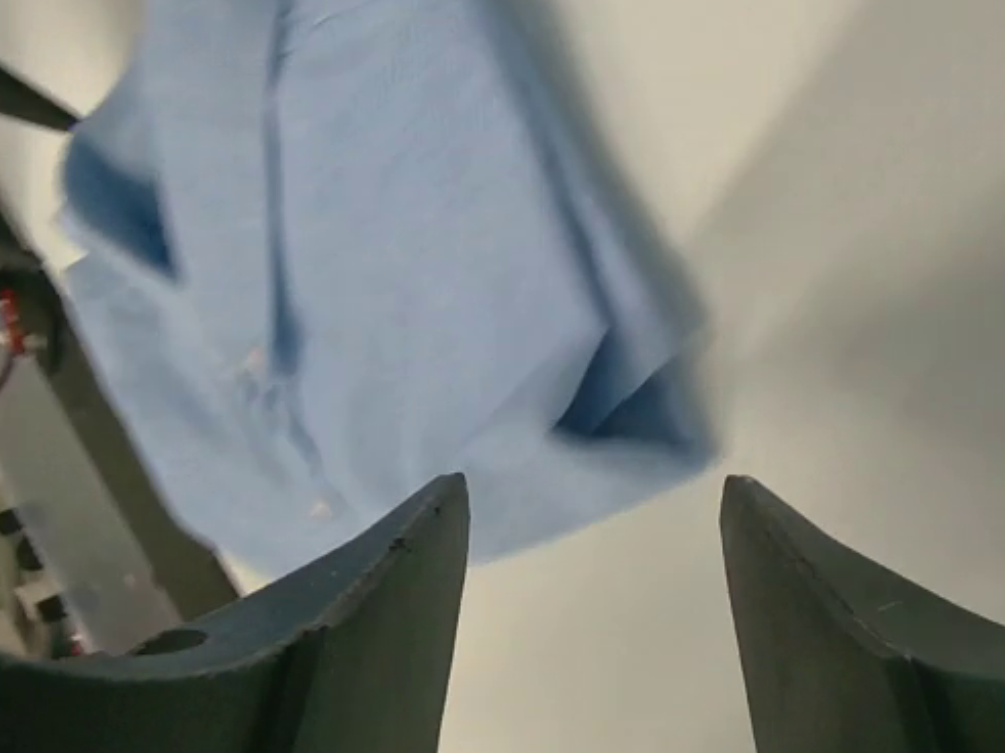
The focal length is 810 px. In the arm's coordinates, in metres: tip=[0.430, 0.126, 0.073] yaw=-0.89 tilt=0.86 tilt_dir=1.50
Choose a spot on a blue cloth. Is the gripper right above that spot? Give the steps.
Blue cloth: pixel (361, 279)
Spot straight below the gripper: (766, 388)
Offset right in the image ≈ -0.131 m
Offset up in the image ≈ 0.013 m
Image right, in the arm's axes = (cos(yaw), sin(yaw)) = (cos(-0.89), sin(-0.89)) = (0.629, -0.777)
Image up, in the arm's axes = (-sin(yaw), cos(yaw)) = (0.777, 0.629)
Move = offset right × image right + offset up × image up = -0.131 × (0.629, -0.777) + 0.013 × (0.777, 0.629) = (-0.072, 0.110) m
Target = tip + move = (0.430, 0.126) + (-0.072, 0.110) = (0.358, 0.236) m
Distance to move = √((-0.072)² + 0.110²) = 0.131 m
Lined up (within 0.02 m)? 0.131 ≥ 0.02, so no
